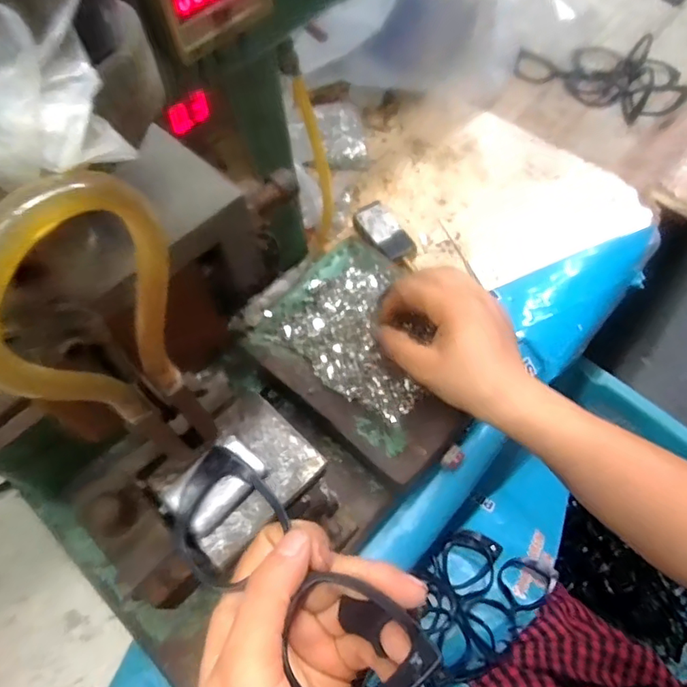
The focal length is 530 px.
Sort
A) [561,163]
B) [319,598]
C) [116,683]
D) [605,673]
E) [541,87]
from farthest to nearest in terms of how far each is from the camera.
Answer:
[541,87] → [561,163] → [605,673] → [116,683] → [319,598]

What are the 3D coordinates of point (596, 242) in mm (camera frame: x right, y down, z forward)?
(316, -126, 651)

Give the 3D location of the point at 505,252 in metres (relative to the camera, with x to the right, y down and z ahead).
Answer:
(0.196, -0.109, 0.634)

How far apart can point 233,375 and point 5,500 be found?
0.241 meters

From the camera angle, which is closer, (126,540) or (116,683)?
(126,540)

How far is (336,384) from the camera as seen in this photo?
446 mm

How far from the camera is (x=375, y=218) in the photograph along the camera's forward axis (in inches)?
24.35

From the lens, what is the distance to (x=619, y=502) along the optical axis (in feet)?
1.190

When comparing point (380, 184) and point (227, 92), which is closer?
point (227, 92)

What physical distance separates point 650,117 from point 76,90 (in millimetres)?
999

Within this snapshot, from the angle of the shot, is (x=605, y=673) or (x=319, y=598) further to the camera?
(x=605, y=673)

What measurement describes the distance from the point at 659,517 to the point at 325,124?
57.9 cm

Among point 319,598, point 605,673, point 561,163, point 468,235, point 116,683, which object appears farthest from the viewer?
point 561,163

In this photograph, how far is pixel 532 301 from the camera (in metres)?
0.561

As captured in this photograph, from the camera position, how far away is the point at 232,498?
0.276m

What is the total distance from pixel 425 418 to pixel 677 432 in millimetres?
925

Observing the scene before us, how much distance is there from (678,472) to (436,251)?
364mm

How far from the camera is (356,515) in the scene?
0.420 meters

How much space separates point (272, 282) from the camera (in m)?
0.479

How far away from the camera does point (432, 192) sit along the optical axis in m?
0.687

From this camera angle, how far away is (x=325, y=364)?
455mm

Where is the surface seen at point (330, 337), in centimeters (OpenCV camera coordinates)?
(-1.1, -0.5, 46.6)

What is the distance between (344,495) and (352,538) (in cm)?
3.4
